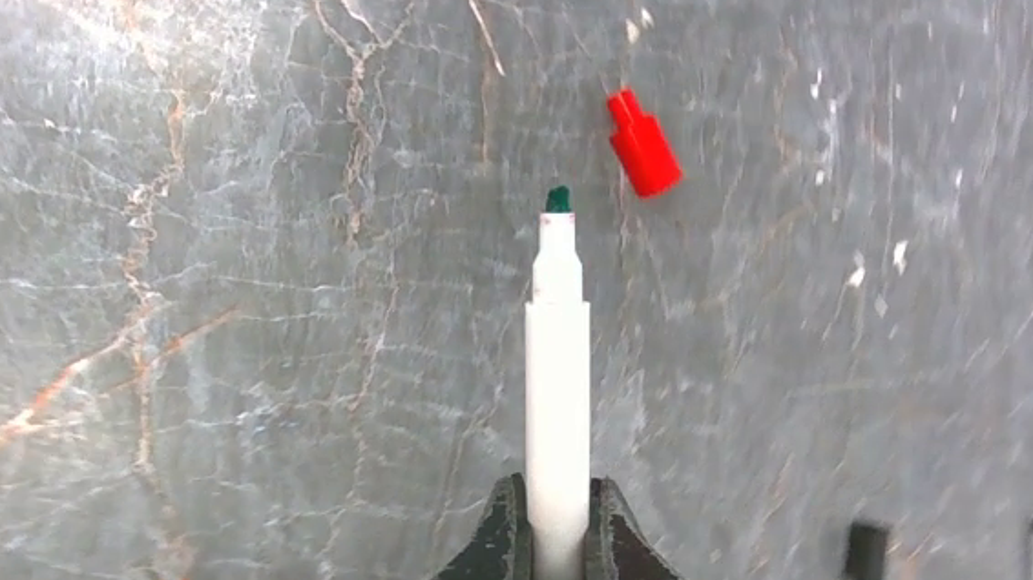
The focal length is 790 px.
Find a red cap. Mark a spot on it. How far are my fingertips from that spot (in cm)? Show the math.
Where the fingertips would meet: pixel (564, 494), depth ≈ 15.0 cm
Red cap: pixel (637, 139), depth ≈ 25.1 cm
Forward = object depth - fingertip depth = 25.1 - 15.0 = 10.1 cm
Right of the fingertips ≈ 2.2 cm
Down from the fingertips ≈ -10.2 cm
Distance = √(forward² + right² + down²) = √(10.1² + 2.2² + (-10.2)²) = 14.5 cm
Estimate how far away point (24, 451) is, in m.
0.197
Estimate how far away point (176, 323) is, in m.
0.208
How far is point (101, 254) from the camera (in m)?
0.199
